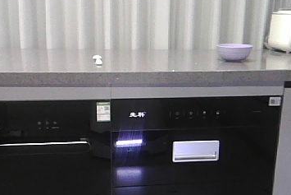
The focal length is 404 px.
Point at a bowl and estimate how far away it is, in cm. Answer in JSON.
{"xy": [233, 50], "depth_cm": 145.5}
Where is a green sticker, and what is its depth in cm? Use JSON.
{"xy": [102, 112], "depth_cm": 129.6}
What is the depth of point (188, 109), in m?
1.334
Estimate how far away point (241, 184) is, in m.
1.452
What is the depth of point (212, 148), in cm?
139.2
